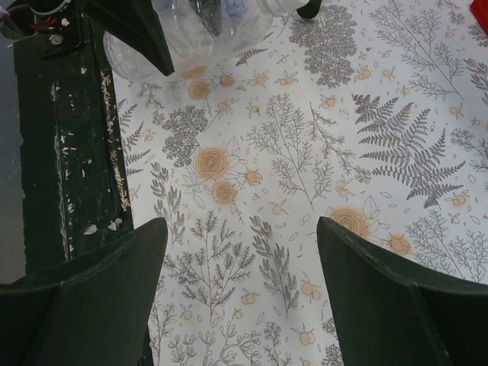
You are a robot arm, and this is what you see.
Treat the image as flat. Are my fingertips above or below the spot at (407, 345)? above
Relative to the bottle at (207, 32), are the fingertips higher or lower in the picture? lower
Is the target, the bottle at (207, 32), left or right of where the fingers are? left
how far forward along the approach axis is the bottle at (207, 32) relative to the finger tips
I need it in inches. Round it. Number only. 6
